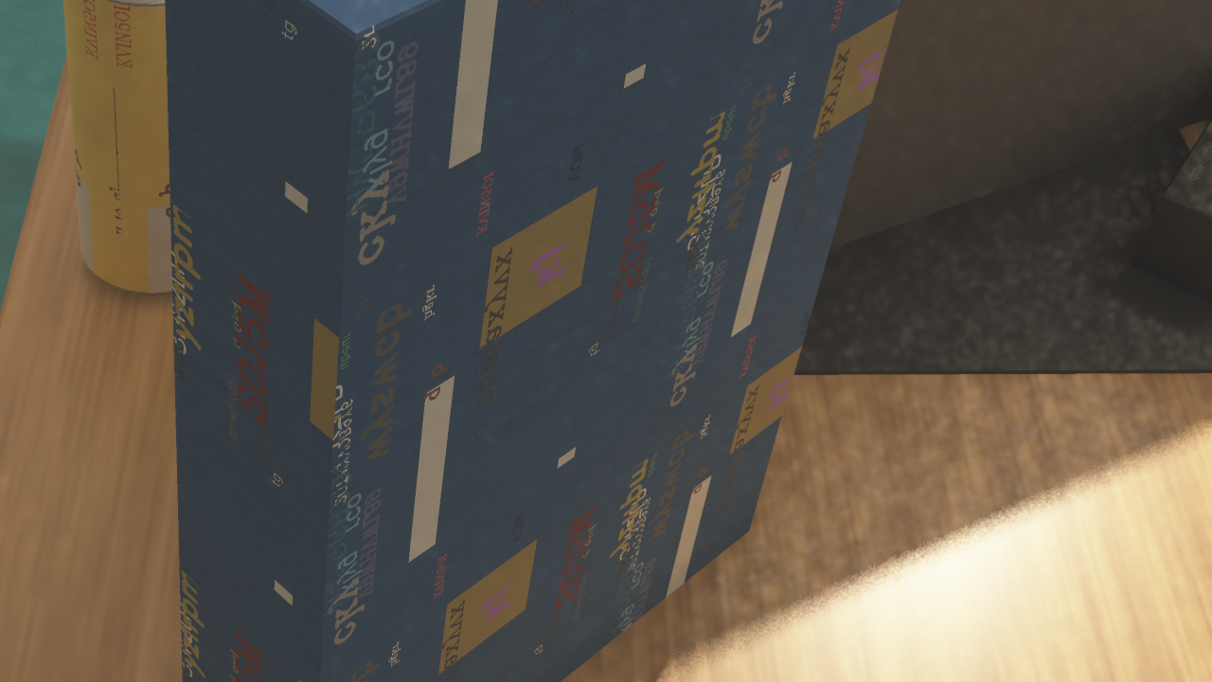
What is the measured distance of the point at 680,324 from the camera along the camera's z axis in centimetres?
52.6

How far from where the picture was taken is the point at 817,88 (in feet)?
1.67

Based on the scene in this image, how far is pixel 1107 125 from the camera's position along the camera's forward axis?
32.80 inches

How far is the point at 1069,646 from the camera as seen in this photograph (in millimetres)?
649

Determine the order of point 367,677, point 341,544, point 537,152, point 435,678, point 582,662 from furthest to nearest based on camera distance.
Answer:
point 582,662 > point 435,678 > point 367,677 > point 341,544 > point 537,152

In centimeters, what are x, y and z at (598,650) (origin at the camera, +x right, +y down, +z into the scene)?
(-0.2, 9.8, 62.0)

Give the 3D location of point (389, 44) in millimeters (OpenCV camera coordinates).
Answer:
(-40, -55, 358)

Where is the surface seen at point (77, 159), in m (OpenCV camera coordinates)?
(-0.184, -0.063, 0.678)

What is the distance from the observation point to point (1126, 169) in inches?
33.18

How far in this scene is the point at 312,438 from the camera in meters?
0.43

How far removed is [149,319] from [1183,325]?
400 mm

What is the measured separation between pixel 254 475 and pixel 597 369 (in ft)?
0.32

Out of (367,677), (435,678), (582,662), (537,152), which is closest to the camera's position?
(537,152)

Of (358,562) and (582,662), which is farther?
(582,662)

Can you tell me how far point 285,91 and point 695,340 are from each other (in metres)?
0.19

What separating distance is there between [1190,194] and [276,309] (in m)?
0.47

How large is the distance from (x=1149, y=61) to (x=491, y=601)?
42.8 cm

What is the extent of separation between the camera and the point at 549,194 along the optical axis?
433 millimetres

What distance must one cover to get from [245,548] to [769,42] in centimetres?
17.8

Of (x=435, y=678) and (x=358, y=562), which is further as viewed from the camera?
(x=435, y=678)

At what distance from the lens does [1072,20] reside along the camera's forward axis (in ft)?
2.51

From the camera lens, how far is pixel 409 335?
422 mm

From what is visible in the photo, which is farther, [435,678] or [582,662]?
[582,662]
